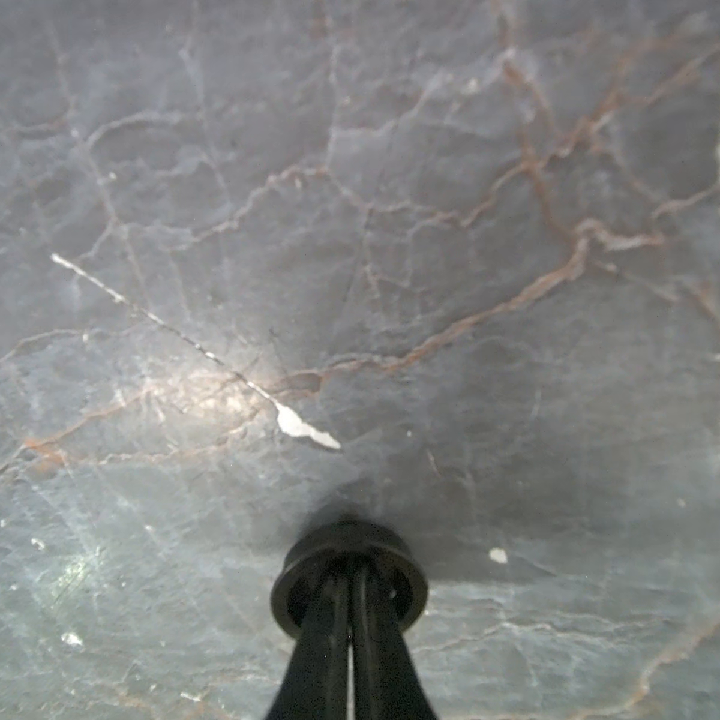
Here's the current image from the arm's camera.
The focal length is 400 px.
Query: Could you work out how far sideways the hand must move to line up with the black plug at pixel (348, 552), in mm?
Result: left: 5mm
